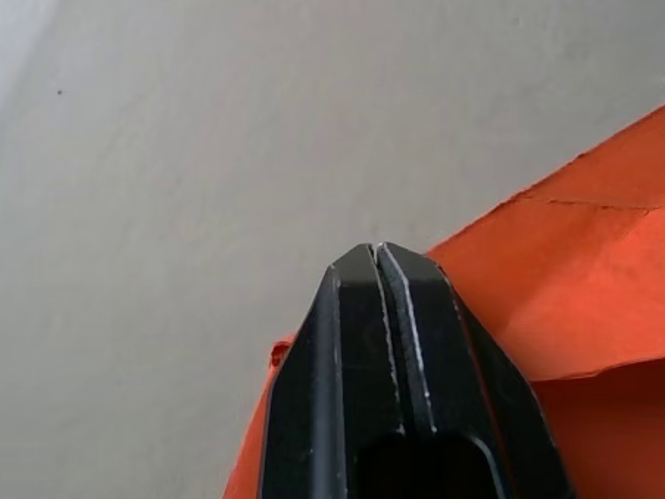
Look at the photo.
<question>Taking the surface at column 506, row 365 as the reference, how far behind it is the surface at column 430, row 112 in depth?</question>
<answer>Approximately 4.5 cm</answer>
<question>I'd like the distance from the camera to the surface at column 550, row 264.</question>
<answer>Approximately 9.8 cm</answer>
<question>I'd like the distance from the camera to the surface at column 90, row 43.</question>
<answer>Approximately 14.1 cm</answer>
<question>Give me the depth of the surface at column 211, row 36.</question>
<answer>Approximately 13.6 cm</answer>
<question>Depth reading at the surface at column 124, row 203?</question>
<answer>Approximately 11.9 cm</answer>
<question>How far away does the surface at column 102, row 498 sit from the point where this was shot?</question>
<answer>Approximately 9.3 cm</answer>
